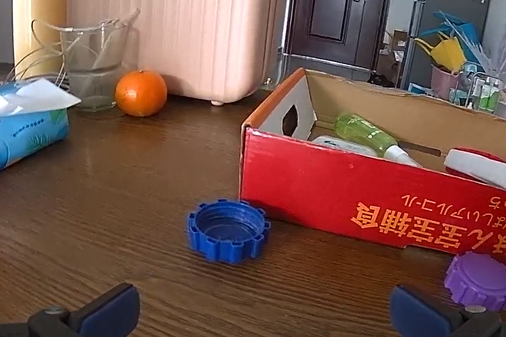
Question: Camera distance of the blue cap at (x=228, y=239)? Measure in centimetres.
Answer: 26.3cm

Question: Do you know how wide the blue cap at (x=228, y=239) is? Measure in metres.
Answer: 0.052m

